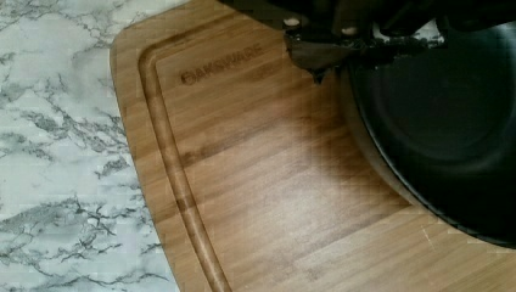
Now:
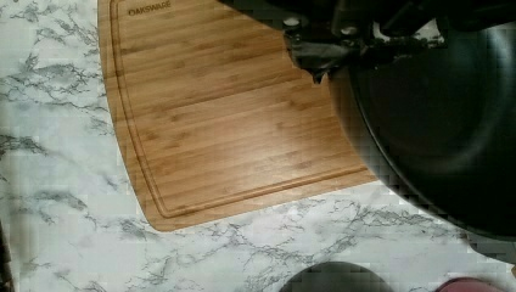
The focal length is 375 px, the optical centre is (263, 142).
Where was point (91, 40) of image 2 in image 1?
[108, 143]
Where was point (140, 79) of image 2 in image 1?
[231, 209]
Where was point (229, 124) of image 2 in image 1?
[422, 264]
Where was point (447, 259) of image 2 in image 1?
out of view
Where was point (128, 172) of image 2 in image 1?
out of view
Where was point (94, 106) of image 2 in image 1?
[137, 275]
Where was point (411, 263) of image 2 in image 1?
out of view
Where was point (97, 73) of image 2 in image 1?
[132, 207]
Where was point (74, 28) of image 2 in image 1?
[68, 125]
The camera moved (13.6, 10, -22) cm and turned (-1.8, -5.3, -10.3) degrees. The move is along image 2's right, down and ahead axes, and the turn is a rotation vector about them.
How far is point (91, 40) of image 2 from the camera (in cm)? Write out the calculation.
Match in image 1: (108, 143)
Lens distortion: small
With the camera's turn undone = (108, 143) rotated by (1.8, 5.3, 10.3) degrees = (150, 108)
Parallax in y = 108 - 40 = 68 px
Pixels from centre = 108 - 142 = -34 px
Depth = (focal length * move down - pixels from centre * move ahead) / parallax = (375 * 10 - (-34) * (-22)) / 68 = (3750 - 748) / 68 = 3002 / 68 = 44.1 cm
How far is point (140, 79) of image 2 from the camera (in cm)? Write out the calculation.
Match in image 1: (231, 209)
Lens distortion: small
With the camera's turn undone = (231, 209) rotated by (1.8, 5.3, 10.3) degrees = (255, 193)
Parallax in x = 255 - 140 = 115 px
Pixels from centre = 255 - 263 = -8 px
Depth = (focal length * move right - pixels from centre * move ahead) / parallax = (375 * 13.6 - (-8) * (-22)) / 115 = (5100 - 176) / 115 = 4924 / 115 = 42.8 cm
